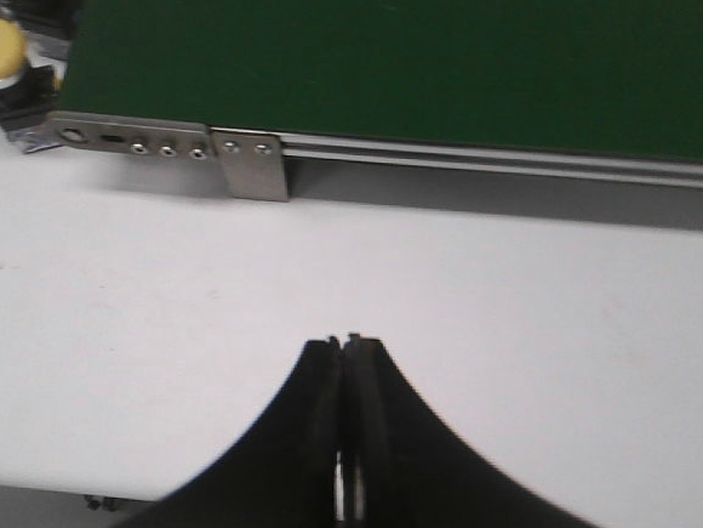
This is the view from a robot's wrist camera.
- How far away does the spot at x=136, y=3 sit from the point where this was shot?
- The camera sees the spot at x=136, y=3 at a depth of 30.9 cm.
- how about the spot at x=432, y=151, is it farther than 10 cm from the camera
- Yes
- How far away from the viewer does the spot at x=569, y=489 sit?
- The spot at x=569, y=489 is at a depth of 30.0 cm.
